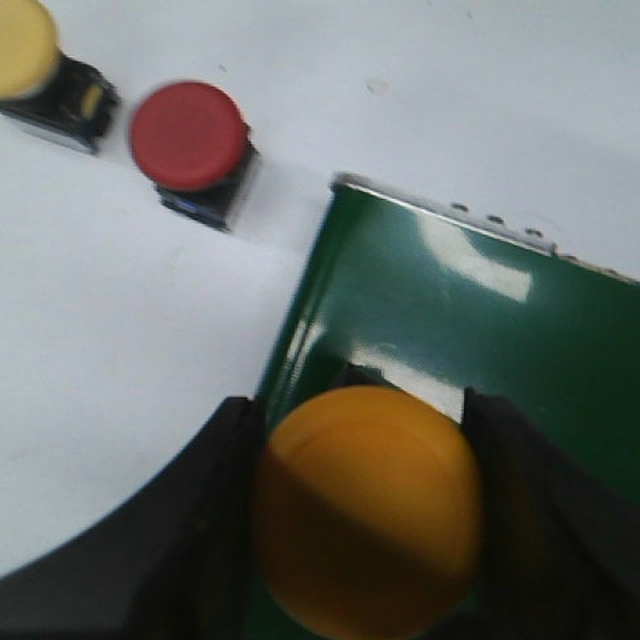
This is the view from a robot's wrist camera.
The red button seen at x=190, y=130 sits 8.6 in from the camera.
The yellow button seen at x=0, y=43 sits 8.5 in from the camera.
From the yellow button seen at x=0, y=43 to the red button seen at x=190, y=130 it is 2.7 in.
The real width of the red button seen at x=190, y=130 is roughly 1.5 in.
